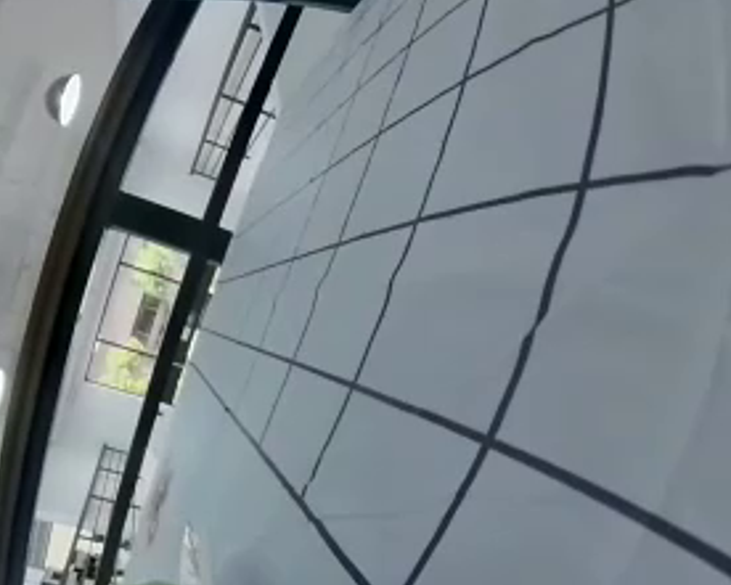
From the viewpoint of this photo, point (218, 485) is 23.1 cm away.
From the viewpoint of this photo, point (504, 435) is 9.2 cm away.
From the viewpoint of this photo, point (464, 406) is 10.6 cm away.
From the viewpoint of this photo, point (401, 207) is 18.4 cm away.
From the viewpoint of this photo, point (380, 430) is 12.9 cm away.
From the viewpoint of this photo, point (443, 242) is 14.8 cm away.
